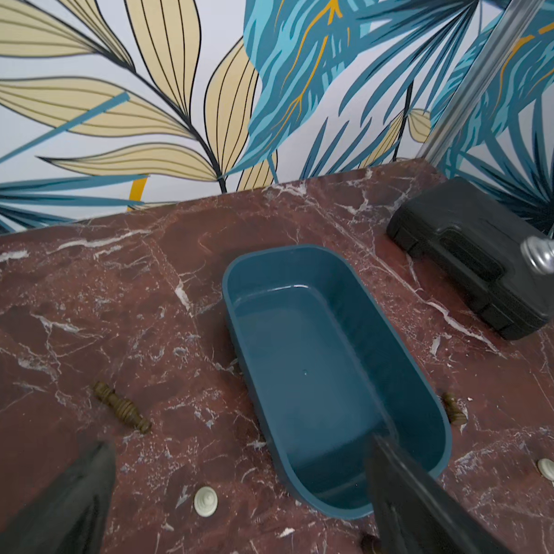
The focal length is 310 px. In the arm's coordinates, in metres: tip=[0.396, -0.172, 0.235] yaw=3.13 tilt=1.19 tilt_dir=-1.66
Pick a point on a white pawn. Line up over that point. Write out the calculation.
White pawn: at (553, 470)
Going straight down, the gripper lands at: (191, 522)
Gap right in the image ≈ 0.380 m
Gap up in the image ≈ 0.045 m
Image right, in the arm's axes = (cos(yaw), sin(yaw)) = (cos(3.13), sin(3.13)) = (-1.000, 0.012)
Image up, in the arm's axes = (-sin(yaw), cos(yaw)) = (-0.012, -1.000)
Move = gap right × image right + gap up × image up = 0.380 × (-1.000, 0.012) + 0.045 × (-0.012, -1.000) = (-0.381, -0.040) m
Target = tip + move = (0.396, -0.172) + (-0.381, -0.040) = (0.015, -0.212) m
Length of the move = √((-0.381)² + (-0.040)²) = 0.383 m
Lined up before the move (within 0.02 m)? 0.383 ≥ 0.02, so no
